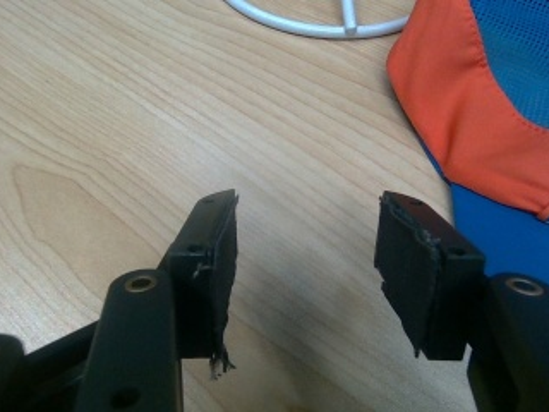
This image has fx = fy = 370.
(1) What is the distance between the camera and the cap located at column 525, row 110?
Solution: 137 mm.
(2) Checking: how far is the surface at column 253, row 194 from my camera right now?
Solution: 137 mm.
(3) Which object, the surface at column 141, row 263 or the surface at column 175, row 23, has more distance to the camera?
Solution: The surface at column 175, row 23.
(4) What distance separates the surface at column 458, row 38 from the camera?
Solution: 143 mm.
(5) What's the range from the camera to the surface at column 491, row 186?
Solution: 123 mm.
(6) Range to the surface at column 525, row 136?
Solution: 129 mm.
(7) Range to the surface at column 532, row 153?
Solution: 123 mm.
